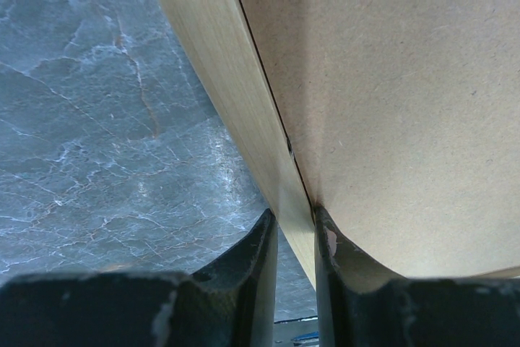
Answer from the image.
Q1. What's the z-distance of the brown board seen at (438, 93) from the camera (centimeters)? Round it. Answer in a sentence.
A1. The brown board seen at (438, 93) lies at roughly 11 cm from the camera.

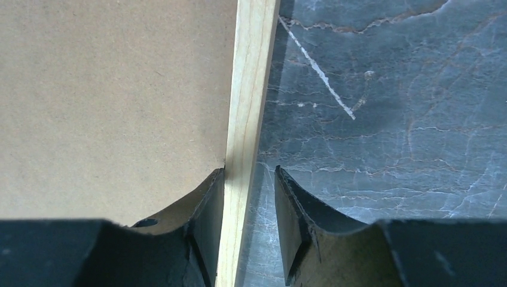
Q2. What's the z-distance of the brown board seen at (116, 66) from the camera (centimeters)? Round it. Answer in a sentence.
A2. The brown board lies at roughly 14 cm from the camera.

